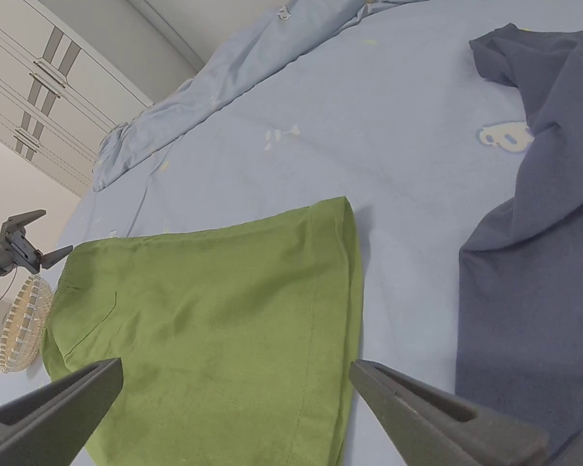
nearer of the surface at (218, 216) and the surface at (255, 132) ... the surface at (218, 216)
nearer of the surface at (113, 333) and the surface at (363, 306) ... the surface at (363, 306)
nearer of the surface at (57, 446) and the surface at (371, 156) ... the surface at (57, 446)
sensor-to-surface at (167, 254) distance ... 251 mm
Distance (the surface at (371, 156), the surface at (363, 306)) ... 125 mm
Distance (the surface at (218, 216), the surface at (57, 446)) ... 249 mm
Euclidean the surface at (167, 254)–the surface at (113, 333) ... 111 mm
